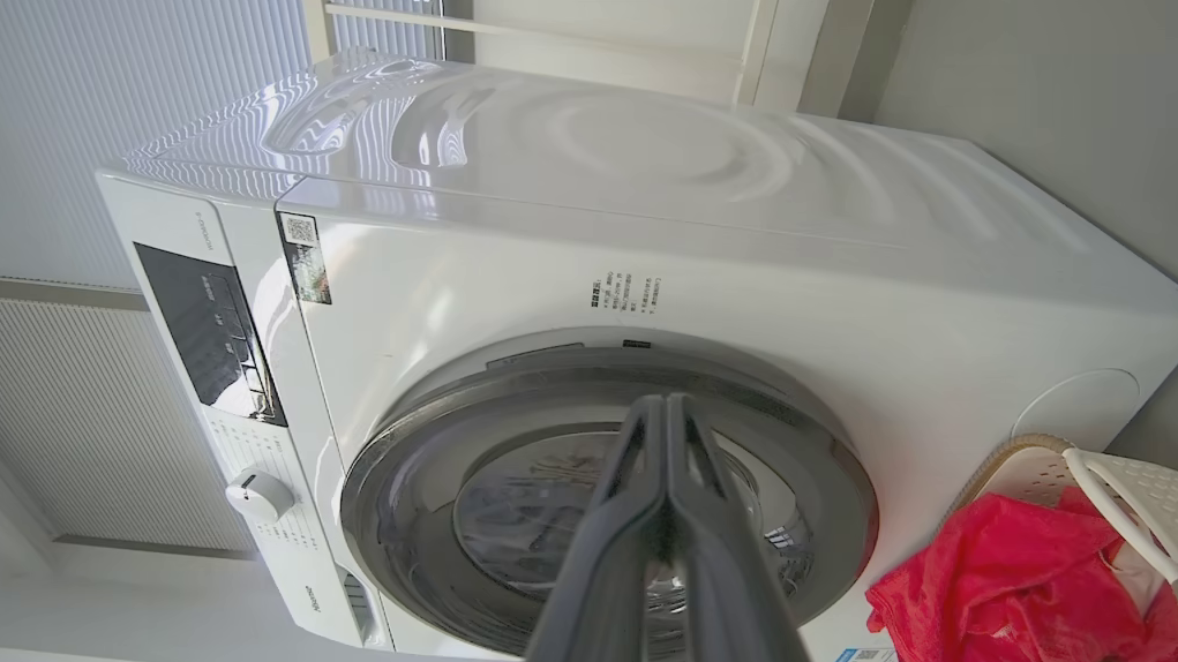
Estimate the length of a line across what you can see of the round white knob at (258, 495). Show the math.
Actual size ~ 5.2 cm
Endpoints: (237, 475), (280, 517)
Size in the image = sqrt((280 - 237)**2 + (517 - 475)**2) = 60 px
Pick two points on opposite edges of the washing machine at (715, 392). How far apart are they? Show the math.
Actual size ~ 78.7 cm
Endpoints: (160, 325), (1109, 440)
Size in the image = sqrt((1109 - 160)**2 + (440 - 325)**2) = 956 px
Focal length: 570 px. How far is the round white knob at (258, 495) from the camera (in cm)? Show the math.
Distance = focal length * actual size / size in the image = 570 * 5.2 / 60 = 49.4 cm
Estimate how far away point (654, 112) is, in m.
0.640
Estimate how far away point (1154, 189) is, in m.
0.503
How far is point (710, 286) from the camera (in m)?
0.399
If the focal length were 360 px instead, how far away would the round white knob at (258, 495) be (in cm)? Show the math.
Distance = focal length * actual size / size in the image = 360 * 5.2 / 60 = 31.2 cm
